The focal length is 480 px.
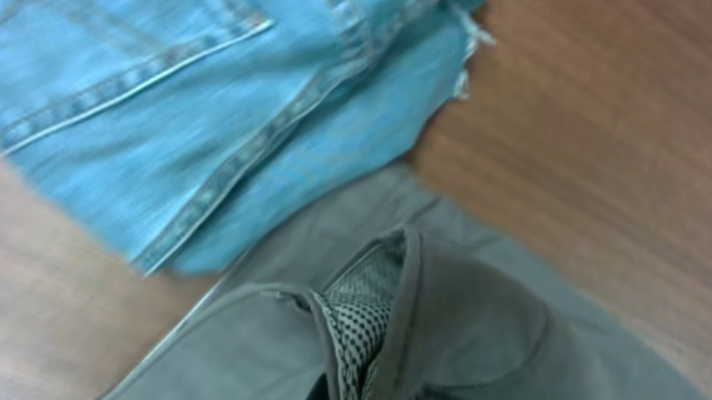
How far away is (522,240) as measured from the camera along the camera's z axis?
0.956 ft

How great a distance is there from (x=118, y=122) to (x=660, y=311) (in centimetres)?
33.5

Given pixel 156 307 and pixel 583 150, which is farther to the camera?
pixel 583 150

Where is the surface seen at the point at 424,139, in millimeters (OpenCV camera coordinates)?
(39, -35, 280)

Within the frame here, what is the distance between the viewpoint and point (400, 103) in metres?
0.250

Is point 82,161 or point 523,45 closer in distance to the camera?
point 82,161

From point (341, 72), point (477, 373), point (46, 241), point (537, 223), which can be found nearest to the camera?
point (341, 72)

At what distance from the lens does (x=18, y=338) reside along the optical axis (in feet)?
0.750

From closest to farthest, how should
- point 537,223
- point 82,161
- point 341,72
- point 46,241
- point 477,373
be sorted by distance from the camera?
point 82,161, point 341,72, point 46,241, point 477,373, point 537,223

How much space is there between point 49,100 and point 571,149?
27.7cm

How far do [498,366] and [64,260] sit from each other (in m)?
0.239

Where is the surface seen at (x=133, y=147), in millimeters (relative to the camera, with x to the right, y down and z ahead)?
(-87, -20, 188)

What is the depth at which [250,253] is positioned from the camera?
0.815 feet

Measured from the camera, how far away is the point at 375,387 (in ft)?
0.271

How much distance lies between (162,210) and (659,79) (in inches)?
12.37

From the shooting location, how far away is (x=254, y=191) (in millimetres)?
220

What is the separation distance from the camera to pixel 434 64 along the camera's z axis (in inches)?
10.05

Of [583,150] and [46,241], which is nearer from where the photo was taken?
[46,241]

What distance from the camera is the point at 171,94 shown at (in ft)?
0.622

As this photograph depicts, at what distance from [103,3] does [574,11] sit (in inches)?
10.43

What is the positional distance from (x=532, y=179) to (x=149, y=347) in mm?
237

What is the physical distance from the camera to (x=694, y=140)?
0.323m

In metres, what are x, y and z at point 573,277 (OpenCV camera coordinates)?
(0.136, 0.049, 0.298)
